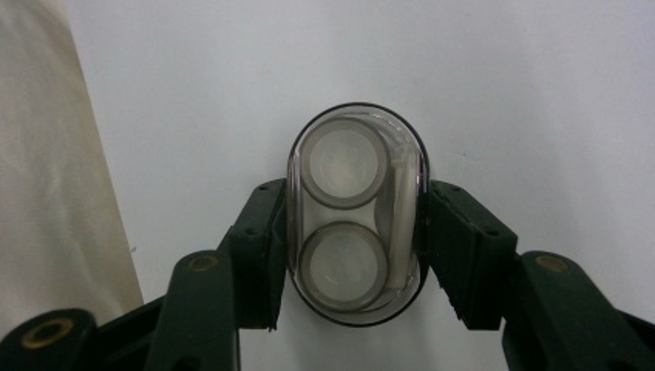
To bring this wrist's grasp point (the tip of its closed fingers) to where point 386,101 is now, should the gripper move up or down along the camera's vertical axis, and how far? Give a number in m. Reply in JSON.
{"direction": "up", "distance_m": 0.035}

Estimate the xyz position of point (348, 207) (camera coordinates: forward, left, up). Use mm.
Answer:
(83, -5, -6)

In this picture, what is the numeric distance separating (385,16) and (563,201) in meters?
0.086

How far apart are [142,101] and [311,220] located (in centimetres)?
7.7

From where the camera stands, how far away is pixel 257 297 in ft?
0.226

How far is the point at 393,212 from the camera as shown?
0.273ft

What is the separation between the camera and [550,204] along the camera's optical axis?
11.0 cm

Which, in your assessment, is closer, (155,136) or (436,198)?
(436,198)

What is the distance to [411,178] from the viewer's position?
0.082 meters

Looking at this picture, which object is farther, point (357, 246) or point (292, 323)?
point (292, 323)

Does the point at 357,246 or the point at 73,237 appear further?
the point at 73,237

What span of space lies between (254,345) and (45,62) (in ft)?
0.456

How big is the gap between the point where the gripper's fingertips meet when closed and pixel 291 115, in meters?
0.037

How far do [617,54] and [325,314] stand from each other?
0.415 ft

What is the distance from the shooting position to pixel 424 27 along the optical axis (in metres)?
0.113

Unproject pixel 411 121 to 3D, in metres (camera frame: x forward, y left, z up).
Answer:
(0.112, -0.028, 0.021)

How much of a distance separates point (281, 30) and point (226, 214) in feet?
0.216

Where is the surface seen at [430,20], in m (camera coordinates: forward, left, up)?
(0.113, -0.035, 0.055)

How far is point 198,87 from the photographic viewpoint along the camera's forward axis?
0.115m

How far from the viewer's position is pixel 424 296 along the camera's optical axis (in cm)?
11.1

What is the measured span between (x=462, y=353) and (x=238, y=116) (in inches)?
4.29

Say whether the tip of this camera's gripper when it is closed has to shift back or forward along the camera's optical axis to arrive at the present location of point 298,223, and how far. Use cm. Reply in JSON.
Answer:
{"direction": "back", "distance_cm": 2.5}

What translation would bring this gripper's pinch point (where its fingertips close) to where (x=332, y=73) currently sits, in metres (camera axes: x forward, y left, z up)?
(0.001, 0.007, 0.044)

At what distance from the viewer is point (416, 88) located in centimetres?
11.3

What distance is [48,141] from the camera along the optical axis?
0.409 feet
